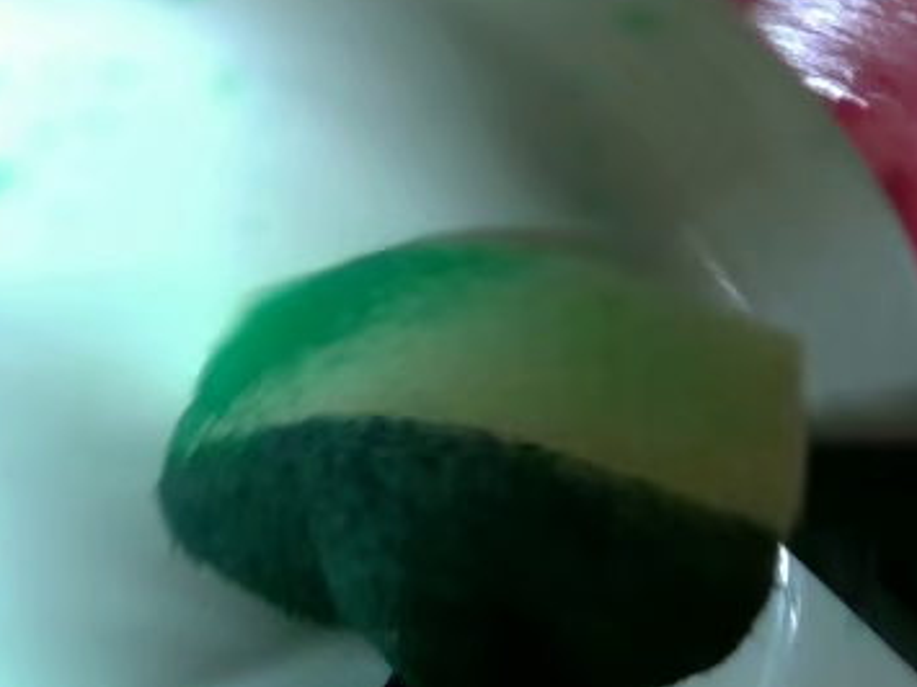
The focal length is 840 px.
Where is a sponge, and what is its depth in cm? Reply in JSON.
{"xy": [484, 463], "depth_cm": 6.9}
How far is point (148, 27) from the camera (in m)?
0.065
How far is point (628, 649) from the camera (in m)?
0.073
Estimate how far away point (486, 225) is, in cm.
8.2
